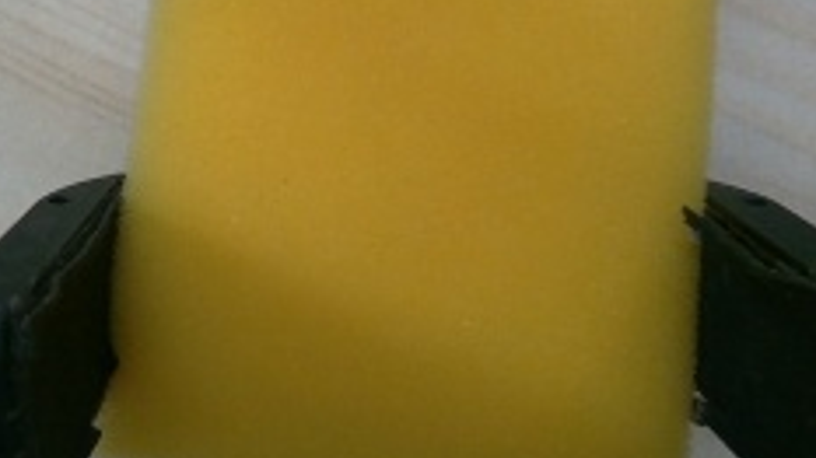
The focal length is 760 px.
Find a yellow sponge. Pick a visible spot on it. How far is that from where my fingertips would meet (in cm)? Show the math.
Where the fingertips would meet: pixel (388, 218), depth ~ 11.2 cm
Yellow sponge: pixel (404, 323), depth ~ 8.6 cm
Ahead = object depth - fingertip depth = 8.6 - 11.2 = -2.6 cm
Right of the fingertips ~ 0.0 cm
Down from the fingertips ~ 1.0 cm
Straight-line distance = sqrt(ahead**2 + right**2 + down**2) = sqrt((-2.6)**2 + 0.0**2 + 1.0**2) = 2.8 cm
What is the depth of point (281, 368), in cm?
8.6
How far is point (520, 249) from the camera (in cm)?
8.6
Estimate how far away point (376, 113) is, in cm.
8.9
